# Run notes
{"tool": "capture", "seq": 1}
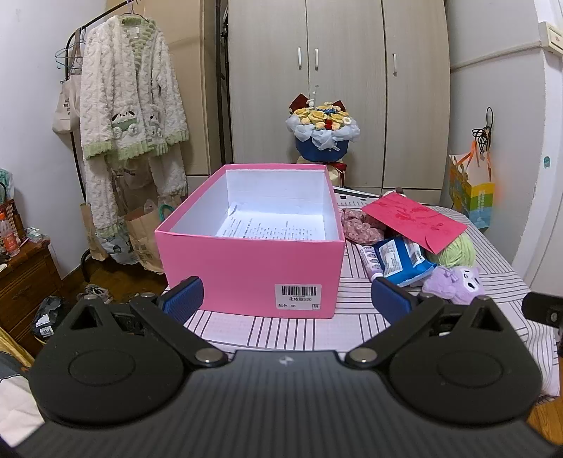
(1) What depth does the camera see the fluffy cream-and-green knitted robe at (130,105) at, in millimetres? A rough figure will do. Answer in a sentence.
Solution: The depth is 851 millimeters.
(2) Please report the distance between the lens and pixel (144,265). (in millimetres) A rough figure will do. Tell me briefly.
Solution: 1164 millimeters, roughly.
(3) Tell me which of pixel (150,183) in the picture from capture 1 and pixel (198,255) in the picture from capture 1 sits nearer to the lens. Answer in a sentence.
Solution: Pixel (198,255) in the picture from capture 1 is closer.
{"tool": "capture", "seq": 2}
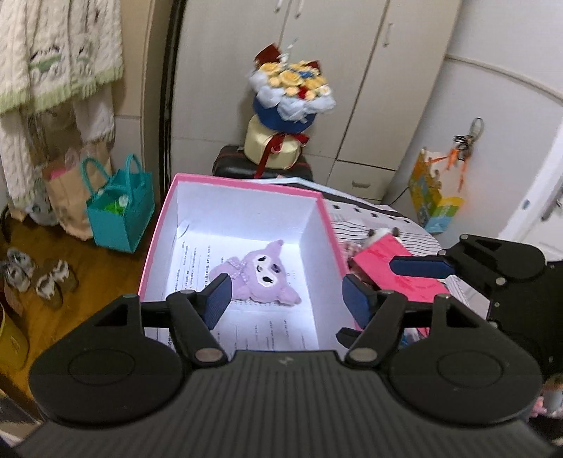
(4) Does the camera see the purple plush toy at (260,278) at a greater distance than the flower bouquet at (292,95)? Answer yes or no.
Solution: No.
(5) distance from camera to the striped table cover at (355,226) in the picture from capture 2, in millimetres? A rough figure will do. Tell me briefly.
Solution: Approximately 529 millimeters.
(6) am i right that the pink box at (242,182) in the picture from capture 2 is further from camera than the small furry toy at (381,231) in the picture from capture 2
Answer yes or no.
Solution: No.
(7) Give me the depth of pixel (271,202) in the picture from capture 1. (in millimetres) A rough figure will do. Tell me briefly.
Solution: About 535 millimeters from the camera.
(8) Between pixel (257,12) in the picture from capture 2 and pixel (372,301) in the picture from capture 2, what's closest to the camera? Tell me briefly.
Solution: Should be pixel (372,301) in the picture from capture 2.
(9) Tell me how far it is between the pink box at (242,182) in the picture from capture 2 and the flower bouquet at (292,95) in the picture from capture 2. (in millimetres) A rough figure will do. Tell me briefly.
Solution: Roughly 428 millimeters in a straight line.
